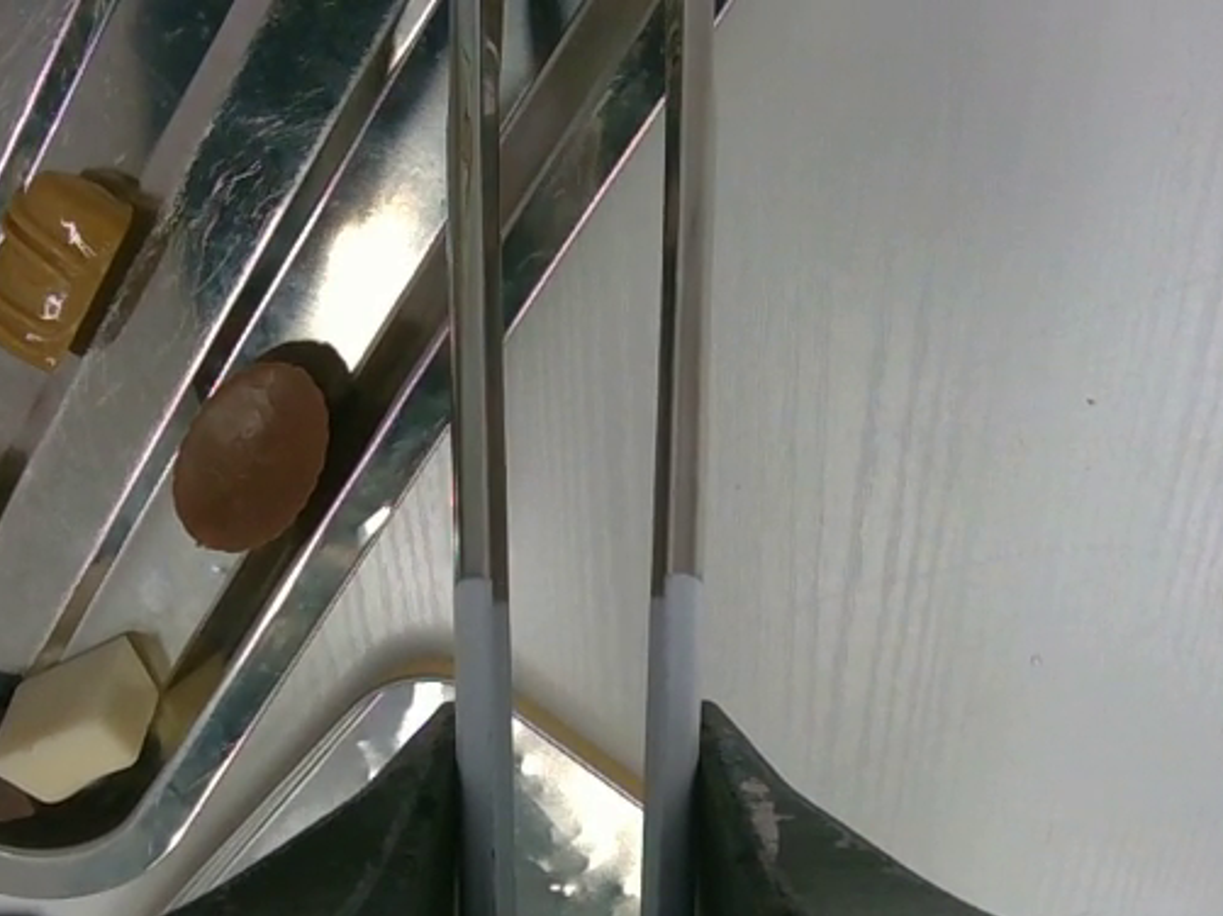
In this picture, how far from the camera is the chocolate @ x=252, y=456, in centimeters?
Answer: 18.7 cm
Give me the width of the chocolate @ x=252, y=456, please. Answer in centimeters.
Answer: 2.4 cm
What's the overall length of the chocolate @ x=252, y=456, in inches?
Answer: 1.4 in
